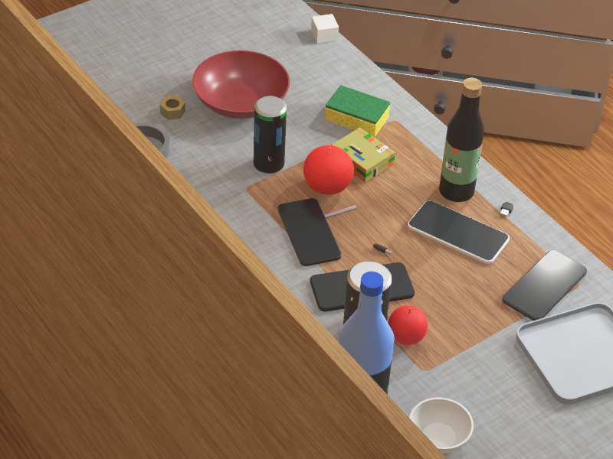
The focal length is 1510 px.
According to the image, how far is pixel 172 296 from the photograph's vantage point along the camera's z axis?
6.460ft

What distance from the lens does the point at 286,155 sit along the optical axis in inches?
101.89

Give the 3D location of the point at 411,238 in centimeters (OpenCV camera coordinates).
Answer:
(17.1, 1.4, 245.7)

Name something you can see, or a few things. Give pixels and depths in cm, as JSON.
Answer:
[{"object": "phone", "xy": [544, 285], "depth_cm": 238.1}]

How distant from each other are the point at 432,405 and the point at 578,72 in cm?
143.7

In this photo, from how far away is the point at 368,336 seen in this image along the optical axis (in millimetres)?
2016

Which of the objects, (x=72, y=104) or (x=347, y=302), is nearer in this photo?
(x=72, y=104)

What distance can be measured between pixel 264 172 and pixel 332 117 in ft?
0.595

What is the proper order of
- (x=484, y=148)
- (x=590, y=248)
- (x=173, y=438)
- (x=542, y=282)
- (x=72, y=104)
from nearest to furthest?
(x=72, y=104) → (x=173, y=438) → (x=542, y=282) → (x=590, y=248) → (x=484, y=148)

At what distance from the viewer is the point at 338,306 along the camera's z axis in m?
2.333

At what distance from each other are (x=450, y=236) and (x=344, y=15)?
1092 millimetres

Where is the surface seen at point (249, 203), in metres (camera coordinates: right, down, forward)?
(-0.095, -0.044, 2.501)

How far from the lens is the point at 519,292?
2.368 meters

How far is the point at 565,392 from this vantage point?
2235 mm

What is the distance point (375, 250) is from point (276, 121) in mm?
267

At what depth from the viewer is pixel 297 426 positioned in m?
1.792

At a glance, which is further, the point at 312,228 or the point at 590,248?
the point at 590,248

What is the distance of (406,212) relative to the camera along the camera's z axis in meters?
2.500
